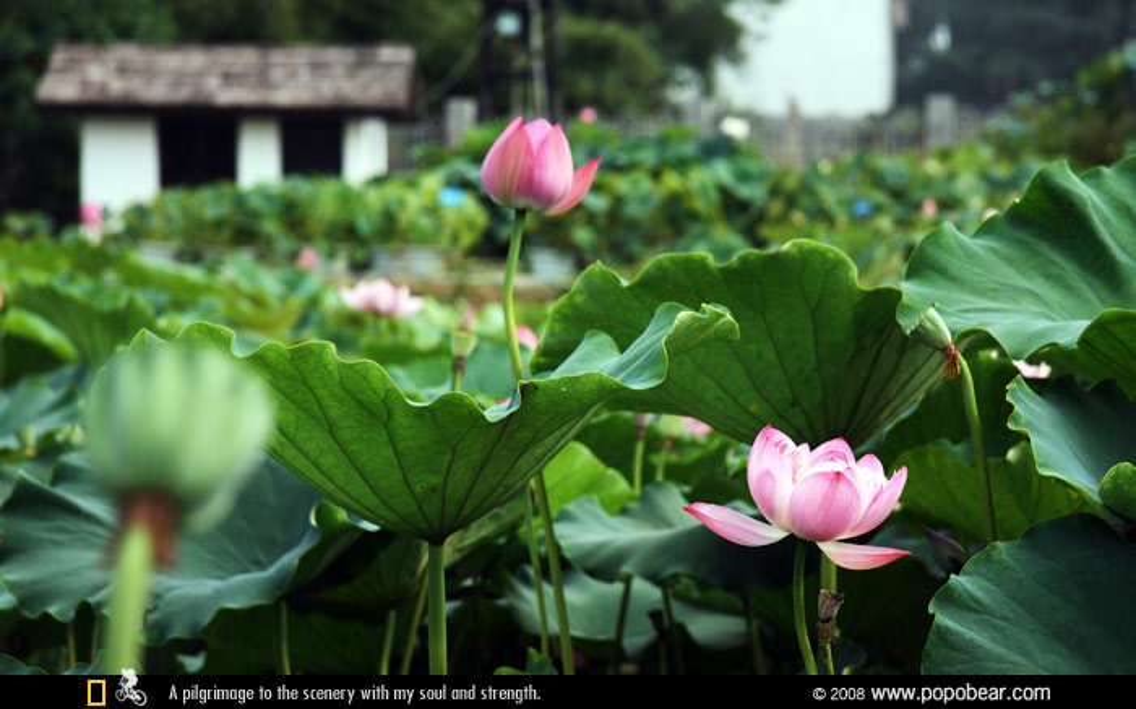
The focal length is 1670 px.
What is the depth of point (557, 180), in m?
1.615
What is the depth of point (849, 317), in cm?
161.3
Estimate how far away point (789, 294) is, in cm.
162.7
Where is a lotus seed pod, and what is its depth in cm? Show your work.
Pixel: (177, 427)
Opposite edges: (88, 406), (260, 446)
Size in the image = sqrt((260 - 88)**2 + (446 - 406)**2) = 177 px
Actual size ~ 8.8 cm
Distance = focal length * actual size / size in the image = 1670 * 8.8 / 177 = 83.0 cm
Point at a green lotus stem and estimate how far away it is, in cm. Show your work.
Pixel: (537, 479)
Opposite edges: (518, 210), (570, 674)
Size in the image = sqrt((570 - 518)**2 + (674 - 210)**2) = 467 px
Actual size ~ 43.8 cm
Distance = focal length * actual size / size in the image = 1670 * 43.8 / 467 = 156.6 cm
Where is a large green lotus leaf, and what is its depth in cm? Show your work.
Pixel: (447, 430)
Opposite edges: (271, 450), (734, 333)
Size in the image = sqrt((734 - 271)**2 + (450 - 333)**2) = 478 px
Actual size ~ 41.0 cm
Distance = focal length * actual size / size in the image = 1670 * 41.0 / 478 = 143.2 cm
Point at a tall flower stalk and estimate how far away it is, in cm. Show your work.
Pixel: (541, 190)
Opposite edges: (531, 122), (565, 672)
Size in the image = sqrt((565 - 531)**2 + (672 - 122)**2) = 551 px
Actual size ~ 52.9 cm
Distance = focal length * actual size / size in the image = 1670 * 52.9 / 551 = 160.3 cm
